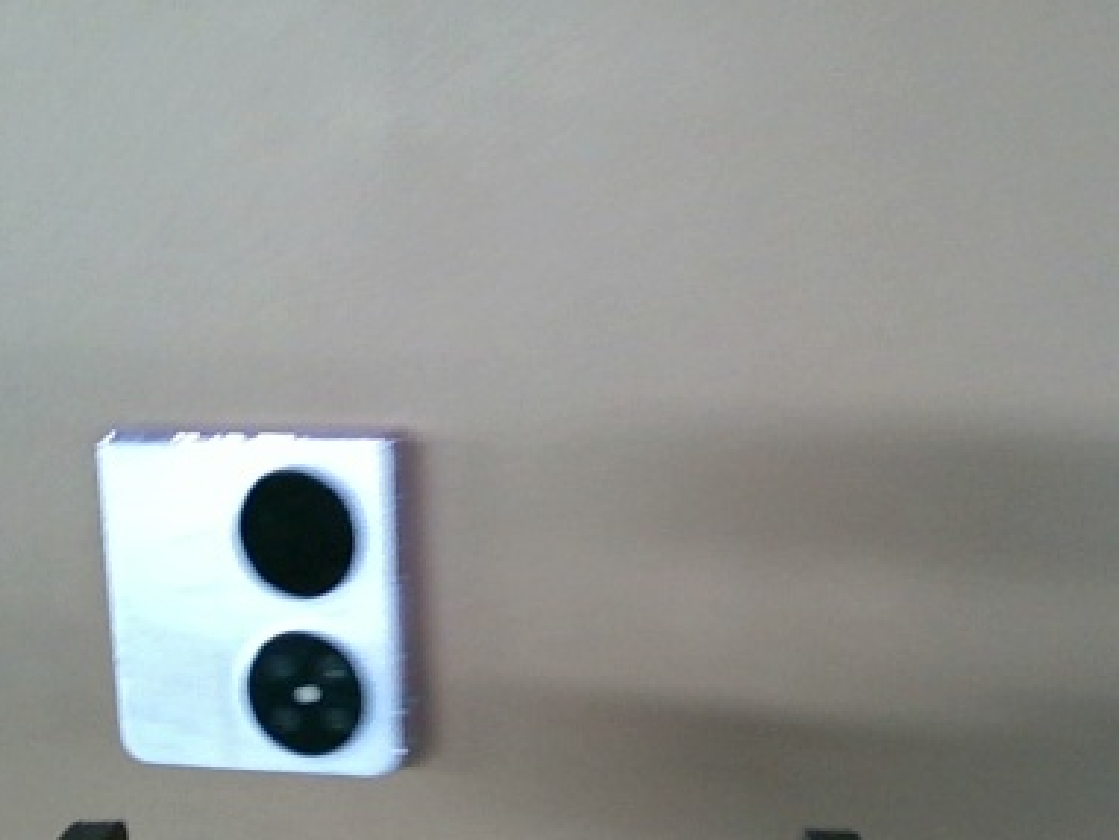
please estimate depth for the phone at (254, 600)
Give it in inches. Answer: 11.2 in
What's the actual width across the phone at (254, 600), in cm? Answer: 7.9 cm
